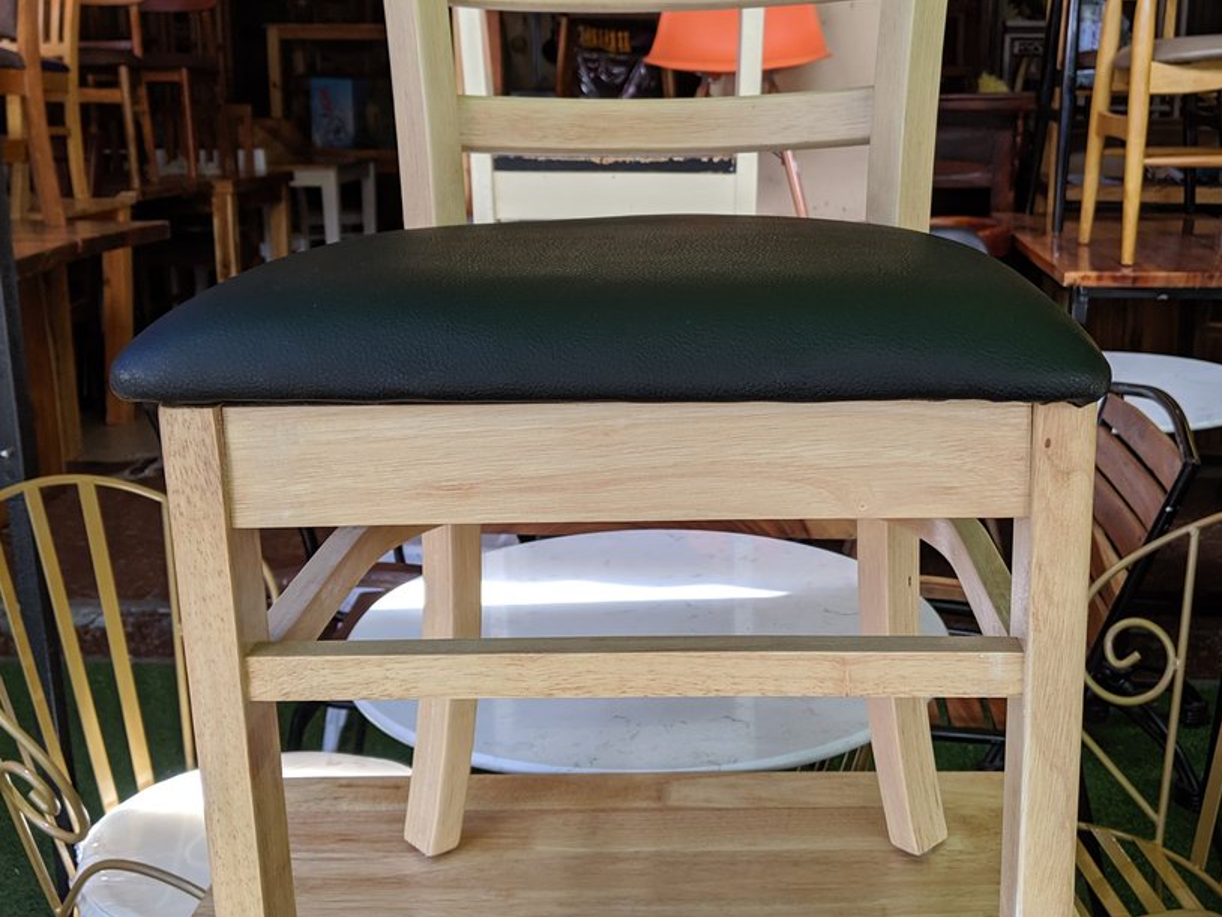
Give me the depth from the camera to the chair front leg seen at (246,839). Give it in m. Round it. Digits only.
1.02
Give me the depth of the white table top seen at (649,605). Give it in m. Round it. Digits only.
1.76
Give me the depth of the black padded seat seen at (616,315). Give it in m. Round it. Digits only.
0.96
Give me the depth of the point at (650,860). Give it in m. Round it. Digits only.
1.43
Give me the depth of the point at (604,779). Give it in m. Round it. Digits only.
1.54
